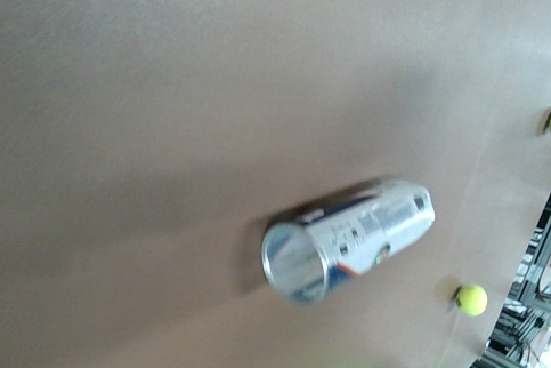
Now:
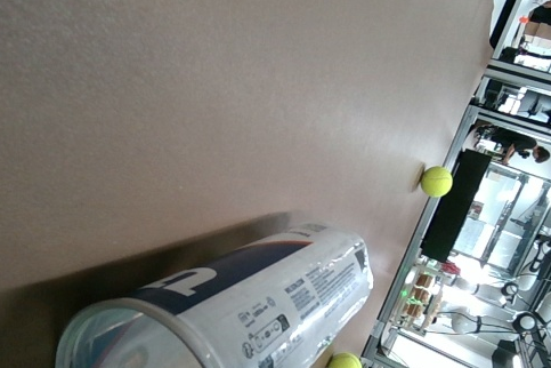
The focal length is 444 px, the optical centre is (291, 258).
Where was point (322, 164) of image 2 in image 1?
[401, 142]
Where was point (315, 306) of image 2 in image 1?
[377, 228]
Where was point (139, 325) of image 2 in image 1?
[292, 234]
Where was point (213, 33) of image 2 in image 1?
[313, 107]
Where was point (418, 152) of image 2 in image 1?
[530, 102]
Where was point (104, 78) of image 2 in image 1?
[272, 142]
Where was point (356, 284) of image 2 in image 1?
[416, 217]
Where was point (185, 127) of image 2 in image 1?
[305, 149]
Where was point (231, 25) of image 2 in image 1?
[321, 99]
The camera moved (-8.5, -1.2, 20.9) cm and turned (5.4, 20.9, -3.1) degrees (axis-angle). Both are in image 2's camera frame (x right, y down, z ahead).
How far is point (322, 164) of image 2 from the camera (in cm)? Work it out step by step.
Same point in image 1: (401, 142)
Lens distortion: small
Without the rotation = (401, 142) rotated by (-5.4, -20.9, 3.1) degrees = (241, 190)
Shift in x = 241 - 322 = -81 px
Pixels from centre = 241 - 291 = -50 px
Depth = (focal length * move right - pixels from centre * move ahead) / shift = (444 * (-8.5) - (-50) * 20.9) / (-81) = (-3774 - (-1045)) / (-81) = -2729 / (-81) = 33.7 cm
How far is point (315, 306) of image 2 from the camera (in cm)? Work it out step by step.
Same point in image 1: (377, 228)
Lens distortion: small
Without the rotation = (377, 228) rotated by (-5.4, -20.9, 3.1) degrees = (214, 271)
Shift in x = 214 - 315 = -101 px
Pixels from centre = 214 - 291 = -77 px
Depth = (focal length * move right - pixels from centre * move ahead) / shift = (444 * (-8.5) - (-77) * 20.9) / (-101) = (-3774 - (-1609.3)) / (-101) = -2164.7 / (-101) = 21.4 cm
